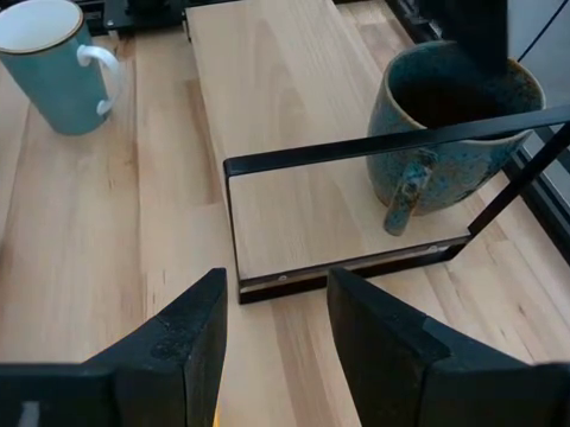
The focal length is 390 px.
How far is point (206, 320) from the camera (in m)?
0.073
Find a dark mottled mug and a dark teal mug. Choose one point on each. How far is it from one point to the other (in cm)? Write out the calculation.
Dark mottled mug: pixel (423, 178), depth ≈ 22.9 cm
Dark teal mug: pixel (38, 37), depth ≈ 36.9 cm
Offset in the image plane ≈ 34.0 cm
Depth offset = 36.9 − 22.9 = 14.0 cm
Distance = √(offset in the image plane² + depth offset²) = √(34.0² + 14.0²) = 36.8 cm
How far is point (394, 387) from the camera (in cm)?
7.0
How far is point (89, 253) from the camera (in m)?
0.375
